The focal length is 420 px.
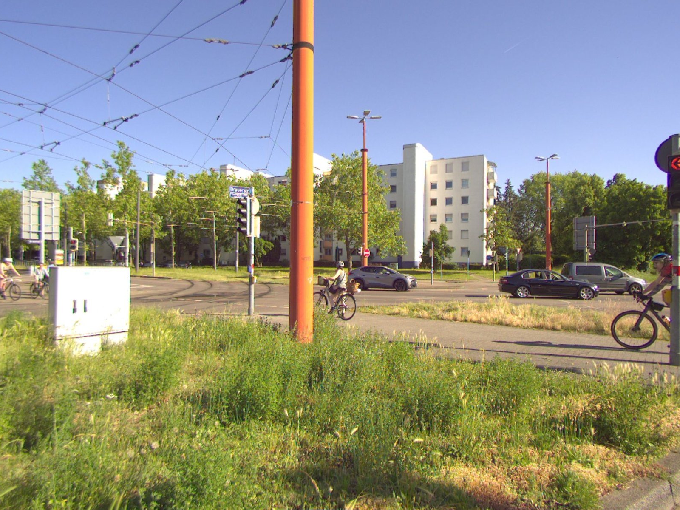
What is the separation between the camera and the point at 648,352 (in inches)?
291

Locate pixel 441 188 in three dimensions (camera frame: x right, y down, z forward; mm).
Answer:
(17534, -11066, 73146)

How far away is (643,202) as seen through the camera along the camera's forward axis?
202 ft

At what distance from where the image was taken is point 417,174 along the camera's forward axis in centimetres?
7152

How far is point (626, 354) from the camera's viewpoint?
7.23 metres

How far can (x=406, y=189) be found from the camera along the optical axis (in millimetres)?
71623

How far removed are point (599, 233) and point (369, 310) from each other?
5955cm

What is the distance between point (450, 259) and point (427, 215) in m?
10.5

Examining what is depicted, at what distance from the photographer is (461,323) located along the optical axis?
1063 cm

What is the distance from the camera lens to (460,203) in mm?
71745

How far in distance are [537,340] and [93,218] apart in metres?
76.4

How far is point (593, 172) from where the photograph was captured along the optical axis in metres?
78.0

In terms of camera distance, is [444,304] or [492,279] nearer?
[444,304]

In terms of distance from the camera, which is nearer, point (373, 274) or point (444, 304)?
point (444, 304)

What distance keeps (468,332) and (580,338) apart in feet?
6.97

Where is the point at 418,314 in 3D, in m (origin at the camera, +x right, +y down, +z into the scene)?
(2.29, 1.69, 12.38)

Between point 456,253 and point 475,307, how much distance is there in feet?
200

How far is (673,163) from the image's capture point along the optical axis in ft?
21.7

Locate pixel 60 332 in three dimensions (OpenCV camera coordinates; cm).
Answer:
(-432, 116, 629)

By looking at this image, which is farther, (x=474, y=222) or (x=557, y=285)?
(x=474, y=222)

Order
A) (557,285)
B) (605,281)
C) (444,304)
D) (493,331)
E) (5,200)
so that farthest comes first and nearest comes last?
(5,200), (605,281), (557,285), (444,304), (493,331)

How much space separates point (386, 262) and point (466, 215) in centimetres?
1617

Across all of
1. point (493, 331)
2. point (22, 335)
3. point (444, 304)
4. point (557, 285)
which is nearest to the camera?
point (22, 335)
